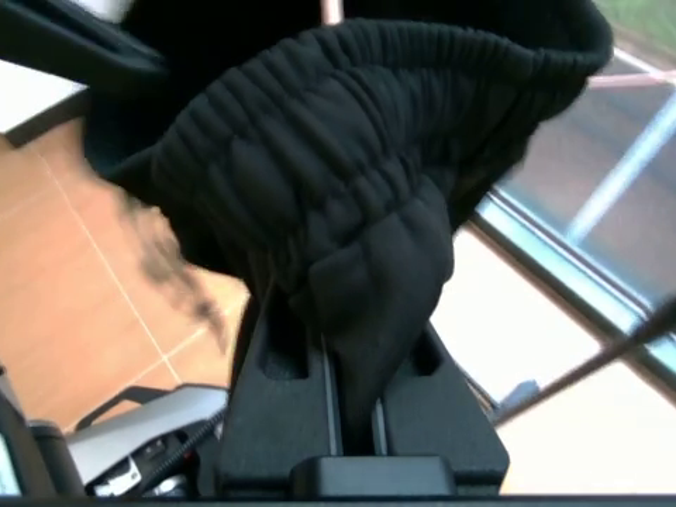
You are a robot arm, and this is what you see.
[request] Give the depth of point [630, 414] relative to the camera.
[reply] 110 cm
[request] Please compute the straight-line distance between point [604, 475] and point [544, 428].
[reply] 15 cm
[request] From the camera's point of view, is point [544, 428] or point [485, 264] farther away?
[reply] Point [485, 264]
[request] What's the distance from my viewpoint to point [457, 316]?
[reply] 122 cm
[request] Not the pixel distance, the real one: how far is point [457, 316] from point [555, 331]?
[reply] 24 cm
[request] Let me know the depth of point [604, 475].
[reply] 105 cm
